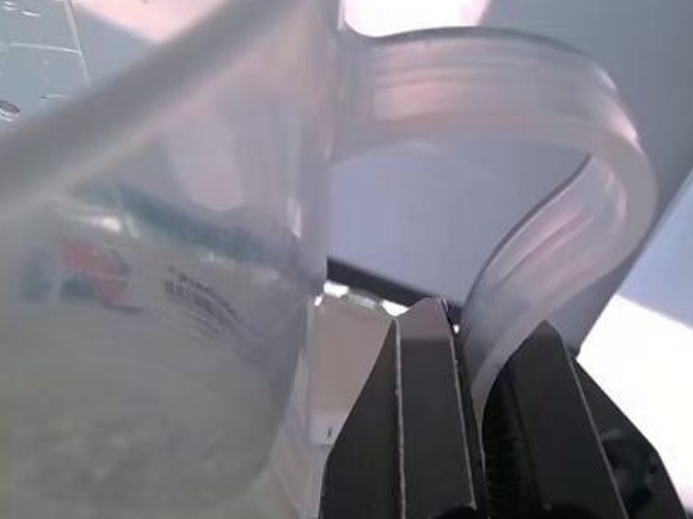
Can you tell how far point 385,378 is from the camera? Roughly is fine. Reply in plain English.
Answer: Point 385,378 has a depth from the camera of 7 centimeters.
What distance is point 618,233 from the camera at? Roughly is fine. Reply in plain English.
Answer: From the viewpoint of this photo, point 618,233 is 8 centimeters away.
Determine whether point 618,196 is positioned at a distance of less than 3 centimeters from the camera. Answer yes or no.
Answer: no
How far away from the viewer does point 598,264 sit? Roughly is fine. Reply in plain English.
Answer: In this image, the depth of point 598,264 is roughly 8 centimeters.
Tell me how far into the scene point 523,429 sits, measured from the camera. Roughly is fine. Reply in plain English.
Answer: Along the camera's viewing axis, point 523,429 is 7 centimeters out.
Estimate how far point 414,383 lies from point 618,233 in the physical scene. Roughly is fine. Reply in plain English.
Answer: A straight line from point 618,233 to point 414,383 would be 3 centimeters long.
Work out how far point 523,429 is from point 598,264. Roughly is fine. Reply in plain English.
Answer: Point 523,429 and point 598,264 are 2 centimeters apart.
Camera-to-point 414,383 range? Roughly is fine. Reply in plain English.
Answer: The depth at point 414,383 is 7 centimeters.
